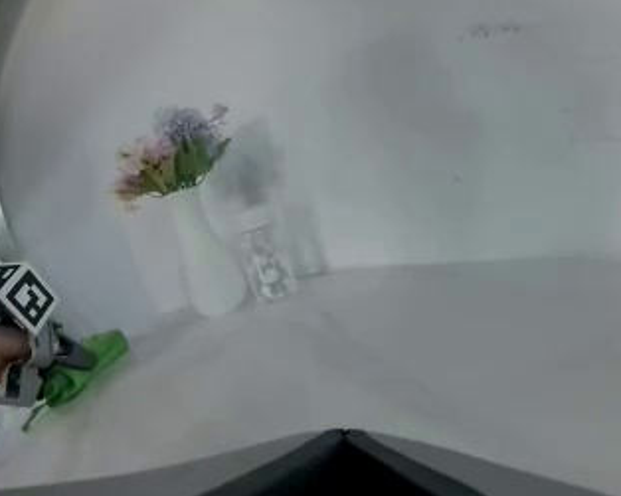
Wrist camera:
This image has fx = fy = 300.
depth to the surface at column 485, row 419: 16.0cm.
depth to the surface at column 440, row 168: 39.0cm.
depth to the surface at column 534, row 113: 30.5cm.
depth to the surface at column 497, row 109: 32.9cm.
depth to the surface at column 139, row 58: 60.9cm.
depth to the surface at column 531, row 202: 33.8cm.
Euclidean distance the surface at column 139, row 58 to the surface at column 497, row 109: 73.9cm.
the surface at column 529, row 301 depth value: 26.8cm.
